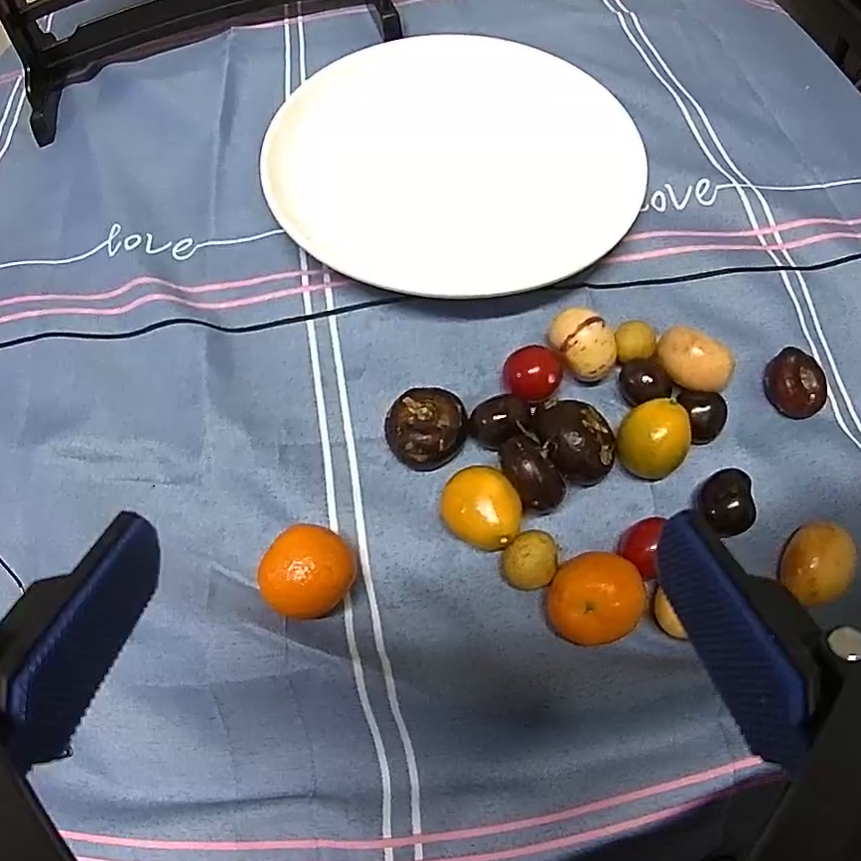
(1) Would light from a torch held at the speckled tan fruit @ (695, 361) have to travel right or left across the picture to reach the dark brown round fruit @ (425, 424)?
Solution: left
(2) Making a two-panel strip of the dark brown round fruit @ (425, 424) and the speckled tan fruit @ (695, 361) arranged as they are in the photo, which panel goes on the left, the dark brown round fruit @ (425, 424) or the speckled tan fruit @ (695, 361)?
Solution: the dark brown round fruit
